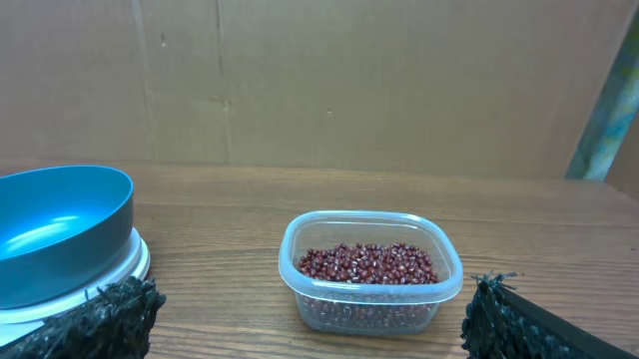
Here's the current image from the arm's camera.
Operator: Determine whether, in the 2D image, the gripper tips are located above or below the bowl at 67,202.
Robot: In the 2D image, the gripper tips are below the bowl at 67,202.
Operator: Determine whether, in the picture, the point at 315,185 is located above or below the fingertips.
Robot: The point at 315,185 appears above the fingertips in the picture.
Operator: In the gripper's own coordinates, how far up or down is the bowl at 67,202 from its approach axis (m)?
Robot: The gripper's vertical error to the bowl at 67,202, expressed in its own frame, is 0.106 meters down.
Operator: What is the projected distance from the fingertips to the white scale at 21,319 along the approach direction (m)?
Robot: 0.115 meters from the fingertips.
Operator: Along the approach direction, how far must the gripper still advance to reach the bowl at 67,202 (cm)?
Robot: Close to 24.6 centimeters.
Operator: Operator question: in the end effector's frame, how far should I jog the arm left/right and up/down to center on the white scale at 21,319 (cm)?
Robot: The gripper should go 23.9 centimeters left and 14.1 centimeters down.
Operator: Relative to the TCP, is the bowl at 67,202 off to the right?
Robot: no
